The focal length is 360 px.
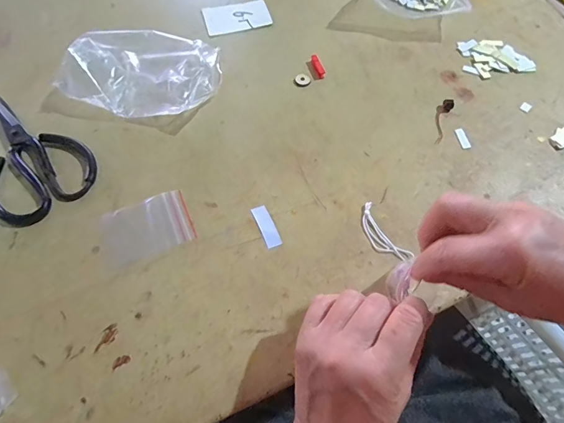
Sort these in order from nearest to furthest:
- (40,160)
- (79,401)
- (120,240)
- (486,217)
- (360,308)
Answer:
(486,217), (360,308), (79,401), (120,240), (40,160)

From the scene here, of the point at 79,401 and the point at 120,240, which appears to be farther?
the point at 120,240

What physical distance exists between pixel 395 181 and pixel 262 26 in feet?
0.965

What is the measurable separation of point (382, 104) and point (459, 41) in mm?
167

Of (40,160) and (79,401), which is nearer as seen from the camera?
(79,401)

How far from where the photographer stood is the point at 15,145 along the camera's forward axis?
413 mm

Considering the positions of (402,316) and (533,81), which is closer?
(402,316)

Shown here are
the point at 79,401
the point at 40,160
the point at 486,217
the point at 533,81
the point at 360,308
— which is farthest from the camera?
the point at 533,81

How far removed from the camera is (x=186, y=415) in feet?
0.973

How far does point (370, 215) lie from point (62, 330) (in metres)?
0.304

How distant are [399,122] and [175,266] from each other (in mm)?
303

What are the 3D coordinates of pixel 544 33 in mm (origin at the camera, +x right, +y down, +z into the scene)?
(377, -255, 498)

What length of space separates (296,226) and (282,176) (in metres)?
0.062

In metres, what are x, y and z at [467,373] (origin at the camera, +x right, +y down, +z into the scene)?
(0.248, 0.216, 0.469)

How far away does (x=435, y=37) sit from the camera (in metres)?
0.495

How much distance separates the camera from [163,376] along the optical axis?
0.311 metres

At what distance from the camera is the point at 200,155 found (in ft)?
1.358

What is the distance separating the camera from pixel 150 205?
0.385m

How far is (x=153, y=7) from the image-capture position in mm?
529

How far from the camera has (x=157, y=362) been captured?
31.6 cm

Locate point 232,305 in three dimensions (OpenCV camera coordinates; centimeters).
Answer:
(-4.4, 8.6, 33.6)

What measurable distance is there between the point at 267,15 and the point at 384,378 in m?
0.488

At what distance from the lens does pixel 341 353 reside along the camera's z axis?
0.230 m
